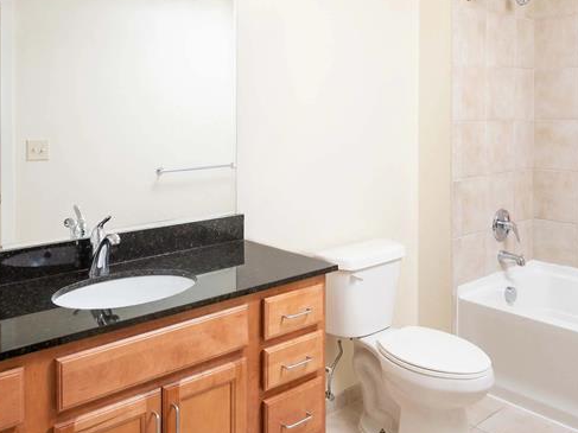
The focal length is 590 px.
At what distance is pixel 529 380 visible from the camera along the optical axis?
273cm

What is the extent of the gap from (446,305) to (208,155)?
1.53m

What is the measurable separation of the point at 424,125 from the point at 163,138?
1.43 meters

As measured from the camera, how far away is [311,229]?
253cm

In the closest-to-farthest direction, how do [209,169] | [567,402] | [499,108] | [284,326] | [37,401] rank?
[37,401], [284,326], [209,169], [567,402], [499,108]

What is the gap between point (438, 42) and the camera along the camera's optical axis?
282 cm

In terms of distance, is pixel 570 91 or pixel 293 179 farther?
pixel 570 91

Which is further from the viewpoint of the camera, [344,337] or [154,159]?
[344,337]

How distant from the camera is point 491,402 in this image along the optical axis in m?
2.80

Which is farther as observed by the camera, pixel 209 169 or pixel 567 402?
pixel 567 402

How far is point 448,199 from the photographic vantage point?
2882 mm

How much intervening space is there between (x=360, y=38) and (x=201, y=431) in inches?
71.2

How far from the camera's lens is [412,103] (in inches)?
115

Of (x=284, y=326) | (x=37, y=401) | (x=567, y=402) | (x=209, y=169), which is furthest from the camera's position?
(x=567, y=402)

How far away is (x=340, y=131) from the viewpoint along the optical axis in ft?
8.53

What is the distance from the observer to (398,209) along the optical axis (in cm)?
290

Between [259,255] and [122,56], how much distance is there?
795 millimetres

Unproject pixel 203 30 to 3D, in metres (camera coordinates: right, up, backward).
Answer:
(-0.31, 0.67, -2.12)

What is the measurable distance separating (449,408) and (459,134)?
134 centimetres

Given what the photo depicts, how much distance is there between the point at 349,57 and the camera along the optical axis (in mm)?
2589

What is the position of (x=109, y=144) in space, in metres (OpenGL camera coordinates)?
(-0.58, 0.24, -1.94)

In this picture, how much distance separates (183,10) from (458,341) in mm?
1628

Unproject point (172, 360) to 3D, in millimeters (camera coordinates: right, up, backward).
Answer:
(-293, -363, -1492)
